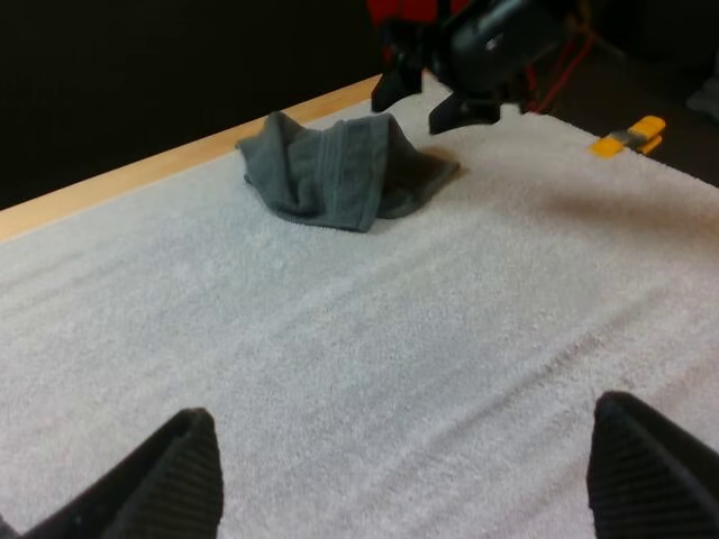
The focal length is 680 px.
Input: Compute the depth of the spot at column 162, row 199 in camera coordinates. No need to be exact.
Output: 69 cm
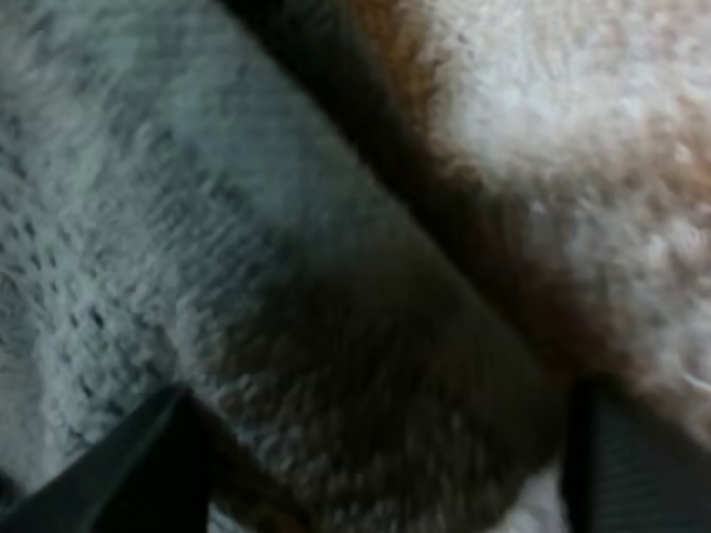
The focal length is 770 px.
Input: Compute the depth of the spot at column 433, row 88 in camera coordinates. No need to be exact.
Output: 12 cm
